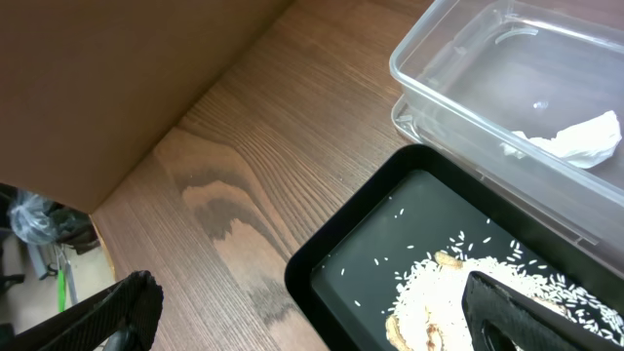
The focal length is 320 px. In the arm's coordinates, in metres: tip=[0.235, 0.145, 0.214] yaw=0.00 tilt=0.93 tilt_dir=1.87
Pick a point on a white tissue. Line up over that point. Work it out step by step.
White tissue: pixel (583, 144)
Spot straight below the gripper: (402, 307)
Error right in the image: about 0.157 m
Error up in the image: about 0.118 m
Image right, in the arm's axes = (cos(yaw), sin(yaw)) = (cos(0.00), sin(0.00)) = (1.000, 0.000)
Image up, in the arm's axes = (-sin(yaw), cos(yaw)) = (0.000, 1.000)
Move = error right * image right + error up * image up = 0.157 * (1.000, 0.000) + 0.118 * (0.000, 1.000) = (0.157, 0.118) m
Target = tip + move = (0.235, 0.145) + (0.157, 0.118) = (0.392, 0.263) m
Distance to move = sqrt(0.157^2 + 0.118^2) = 0.196 m
Lined up before moving (within 0.02 m)? 0.196 >= 0.02, so no
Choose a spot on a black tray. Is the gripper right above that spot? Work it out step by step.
Black tray: pixel (419, 184)
Spot straight below the gripper: (402, 307)
Error right in the image: about 0.029 m
Error up in the image: about 0.115 m
Image right, in the arm's axes = (cos(yaw), sin(yaw)) = (cos(0.00), sin(0.00)) = (1.000, 0.000)
Image up, in the arm's axes = (-sin(yaw), cos(yaw)) = (0.000, 1.000)
Move = error right * image right + error up * image up = 0.029 * (1.000, 0.000) + 0.115 * (0.000, 1.000) = (0.029, 0.115) m
Target = tip + move = (0.235, 0.145) + (0.029, 0.115) = (0.264, 0.260) m
Distance to move = sqrt(0.029^2 + 0.115^2) = 0.119 m
Lined up (within 0.02 m)? 0.119 >= 0.02, so no
